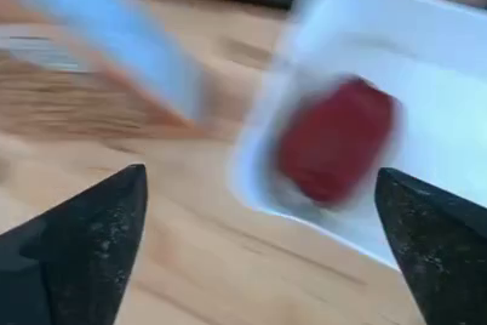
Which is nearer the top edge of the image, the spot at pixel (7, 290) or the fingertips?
The fingertips.
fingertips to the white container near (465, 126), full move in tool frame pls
Right: 13.5 cm; down: 3.3 cm; forward: 12.4 cm.
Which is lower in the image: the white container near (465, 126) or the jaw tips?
The jaw tips.
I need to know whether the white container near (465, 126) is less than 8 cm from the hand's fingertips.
No.
